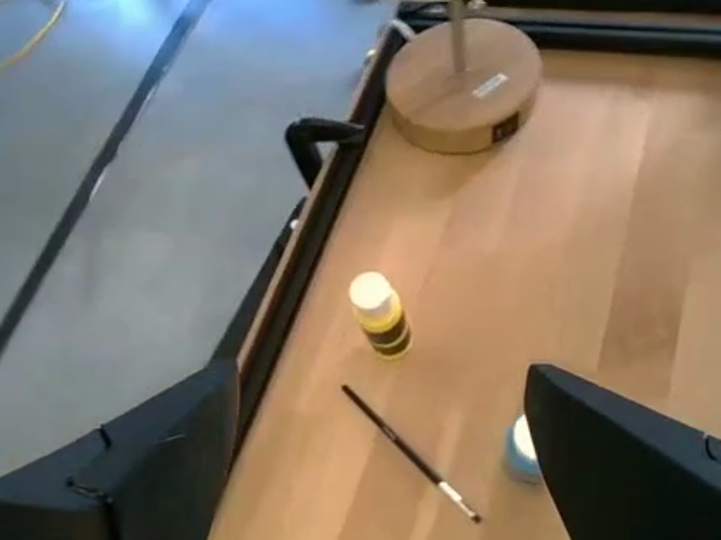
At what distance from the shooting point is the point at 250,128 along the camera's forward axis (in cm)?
178.7

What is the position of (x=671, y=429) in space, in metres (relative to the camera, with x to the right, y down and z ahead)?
(0.042, 0.022, 0.078)

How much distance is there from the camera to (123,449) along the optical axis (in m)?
0.07

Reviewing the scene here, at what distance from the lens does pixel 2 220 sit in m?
1.82

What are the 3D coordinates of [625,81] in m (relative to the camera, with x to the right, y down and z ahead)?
(0.240, -0.171, 0.526)

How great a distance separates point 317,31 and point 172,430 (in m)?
2.05

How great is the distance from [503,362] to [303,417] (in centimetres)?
16.2

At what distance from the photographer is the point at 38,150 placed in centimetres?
194.6

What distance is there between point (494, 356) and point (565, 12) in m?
0.36

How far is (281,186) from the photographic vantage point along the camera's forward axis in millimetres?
1654

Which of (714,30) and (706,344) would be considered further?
(714,30)

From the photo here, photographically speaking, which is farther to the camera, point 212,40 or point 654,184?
point 212,40

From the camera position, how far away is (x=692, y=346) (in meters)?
0.41

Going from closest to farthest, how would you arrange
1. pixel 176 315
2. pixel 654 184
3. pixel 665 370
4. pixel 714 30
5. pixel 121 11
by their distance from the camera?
pixel 665 370 < pixel 654 184 < pixel 714 30 < pixel 176 315 < pixel 121 11

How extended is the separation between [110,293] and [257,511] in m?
1.35

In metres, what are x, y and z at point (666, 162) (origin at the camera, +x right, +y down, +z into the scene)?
(0.254, -0.089, 0.480)

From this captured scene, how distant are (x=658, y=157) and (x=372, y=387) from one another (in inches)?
12.13

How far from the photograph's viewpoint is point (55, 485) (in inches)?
2.26

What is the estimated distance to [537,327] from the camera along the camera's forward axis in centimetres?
43.7

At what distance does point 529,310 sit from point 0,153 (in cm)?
217.0

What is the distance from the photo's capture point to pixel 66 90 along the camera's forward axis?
2.07m

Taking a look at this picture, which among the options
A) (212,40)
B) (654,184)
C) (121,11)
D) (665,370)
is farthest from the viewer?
(121,11)

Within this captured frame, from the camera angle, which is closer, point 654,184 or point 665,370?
point 665,370
